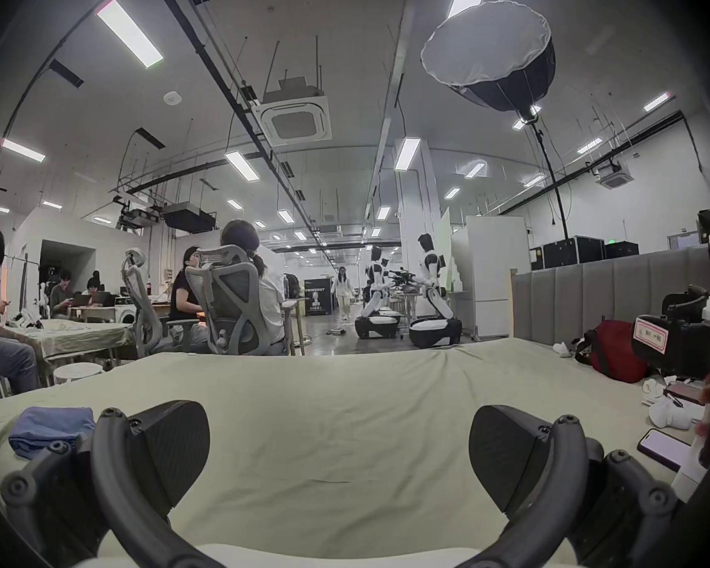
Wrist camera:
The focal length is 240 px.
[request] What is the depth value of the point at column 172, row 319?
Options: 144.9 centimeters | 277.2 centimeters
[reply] 144.9 centimeters
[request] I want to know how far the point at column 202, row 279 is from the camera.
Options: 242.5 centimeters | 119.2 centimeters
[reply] 119.2 centimeters
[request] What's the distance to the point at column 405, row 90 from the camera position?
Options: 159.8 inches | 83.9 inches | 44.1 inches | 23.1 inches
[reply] 159.8 inches
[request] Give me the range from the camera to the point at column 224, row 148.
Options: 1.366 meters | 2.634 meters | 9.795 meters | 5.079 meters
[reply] 5.079 meters
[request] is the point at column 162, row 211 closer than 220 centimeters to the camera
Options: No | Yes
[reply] No
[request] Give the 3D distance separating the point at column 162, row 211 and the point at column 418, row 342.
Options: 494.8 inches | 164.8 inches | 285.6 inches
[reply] 285.6 inches
